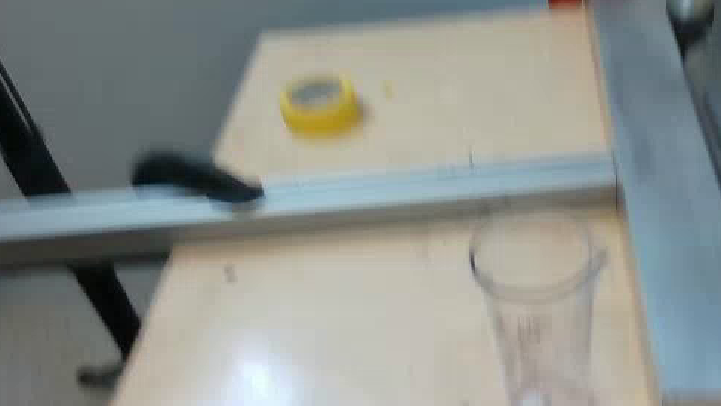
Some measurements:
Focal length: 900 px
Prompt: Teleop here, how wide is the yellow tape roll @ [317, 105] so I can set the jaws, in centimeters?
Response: 5.3 cm

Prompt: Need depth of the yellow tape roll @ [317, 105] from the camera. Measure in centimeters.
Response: 63.4 cm

